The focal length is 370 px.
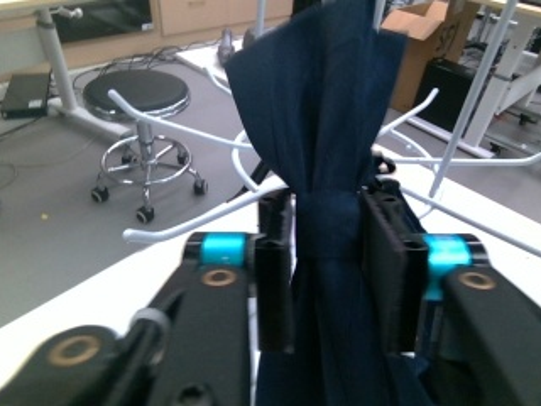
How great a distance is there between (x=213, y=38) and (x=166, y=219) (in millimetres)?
1976

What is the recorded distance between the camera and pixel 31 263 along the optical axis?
45.37 inches

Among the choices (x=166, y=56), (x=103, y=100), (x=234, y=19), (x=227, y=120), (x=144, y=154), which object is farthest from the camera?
(x=234, y=19)

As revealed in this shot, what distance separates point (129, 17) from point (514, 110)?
8.096 ft

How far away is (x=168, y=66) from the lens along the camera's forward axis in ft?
7.965

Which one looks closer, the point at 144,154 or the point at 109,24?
the point at 144,154

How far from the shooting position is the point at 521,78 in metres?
1.680

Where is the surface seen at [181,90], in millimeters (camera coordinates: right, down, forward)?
(-282, -361, 1193)

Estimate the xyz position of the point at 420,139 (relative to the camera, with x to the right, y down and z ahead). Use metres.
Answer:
(0.826, -0.350, 1.977)

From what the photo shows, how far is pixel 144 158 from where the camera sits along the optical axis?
1351 mm

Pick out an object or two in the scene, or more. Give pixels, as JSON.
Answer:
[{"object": "navy bow tie", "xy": [325, 127]}]

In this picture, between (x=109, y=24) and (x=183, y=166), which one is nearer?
(x=183, y=166)

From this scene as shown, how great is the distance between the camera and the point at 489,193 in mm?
1598

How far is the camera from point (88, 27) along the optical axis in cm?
223.3

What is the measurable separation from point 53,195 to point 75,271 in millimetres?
401

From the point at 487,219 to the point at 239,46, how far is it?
2.347 m

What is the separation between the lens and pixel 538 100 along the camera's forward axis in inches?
96.50

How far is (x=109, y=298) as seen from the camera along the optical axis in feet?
1.199
